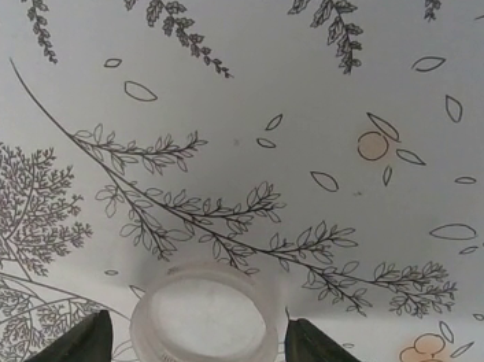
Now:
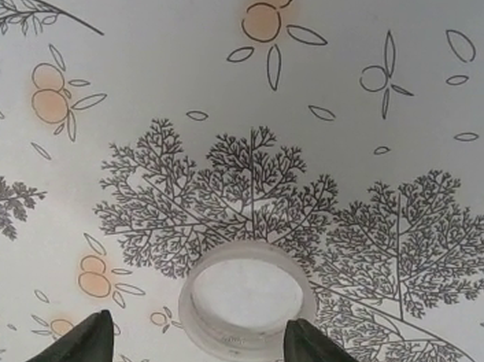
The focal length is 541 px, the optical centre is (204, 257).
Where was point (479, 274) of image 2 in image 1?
[71, 218]
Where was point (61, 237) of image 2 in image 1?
out of view
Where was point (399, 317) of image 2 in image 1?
[27, 278]
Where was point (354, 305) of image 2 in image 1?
out of view
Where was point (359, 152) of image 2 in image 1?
out of view
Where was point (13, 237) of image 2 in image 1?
out of view
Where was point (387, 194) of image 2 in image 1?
out of view
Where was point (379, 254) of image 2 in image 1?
out of view
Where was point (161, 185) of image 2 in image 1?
out of view
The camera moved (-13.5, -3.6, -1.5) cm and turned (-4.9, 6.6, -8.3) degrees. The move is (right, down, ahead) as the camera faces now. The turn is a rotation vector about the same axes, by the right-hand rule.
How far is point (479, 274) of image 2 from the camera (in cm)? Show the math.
Match in image 1: (71, 218)
Lens distortion: small
Corrected for the turn = (71, 218) rotated by (4.9, -6.6, 8.3) degrees = (12, 145)
Parallax in x = 12 - 479 = -467 px
Pixels from centre = 12 - 204 = -192 px
Depth = (focal length * move right - pixels from centre * move ahead) / parallax = (541 * (-13.5) - (-192) * (-1.5)) / (-467) = (-7303.5 - 288) / (-467) = -7591.5 / (-467) = 16.3 cm
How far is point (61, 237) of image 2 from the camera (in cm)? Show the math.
Match in image 1: out of view, so can't triangulate
Depth by eye: about 17.2 cm
